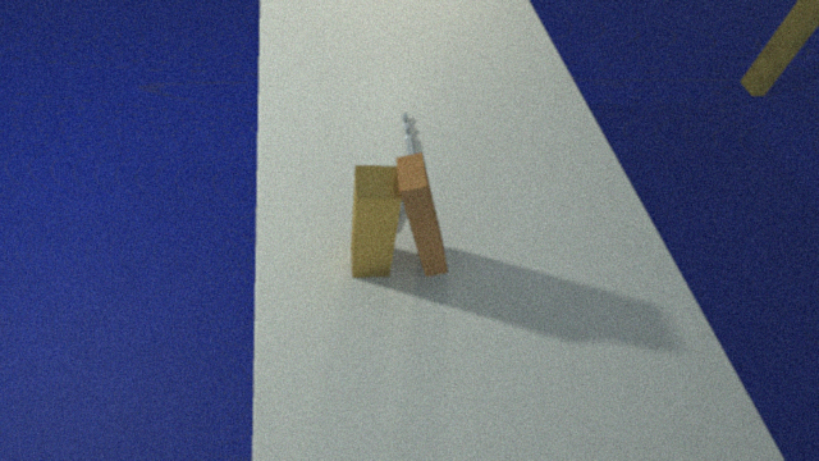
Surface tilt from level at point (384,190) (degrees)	0
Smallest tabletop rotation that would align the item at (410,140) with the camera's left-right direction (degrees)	83
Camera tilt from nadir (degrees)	39
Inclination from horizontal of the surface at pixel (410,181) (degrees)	17
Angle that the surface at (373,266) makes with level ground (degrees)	90
